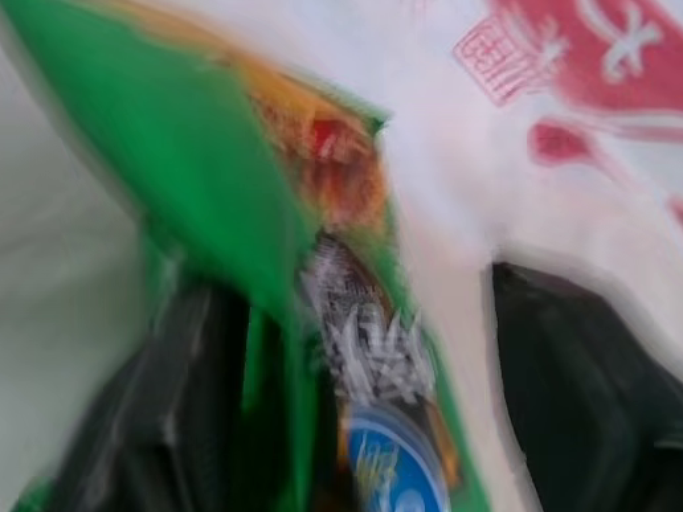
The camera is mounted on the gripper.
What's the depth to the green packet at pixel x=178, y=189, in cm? roughly 7.7cm
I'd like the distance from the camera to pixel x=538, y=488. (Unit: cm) roughly 8.4cm
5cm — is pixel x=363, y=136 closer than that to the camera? no
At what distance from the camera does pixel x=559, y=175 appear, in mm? roughly 226mm
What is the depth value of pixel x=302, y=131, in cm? roughly 10.3cm
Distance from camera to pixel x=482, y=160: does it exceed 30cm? no
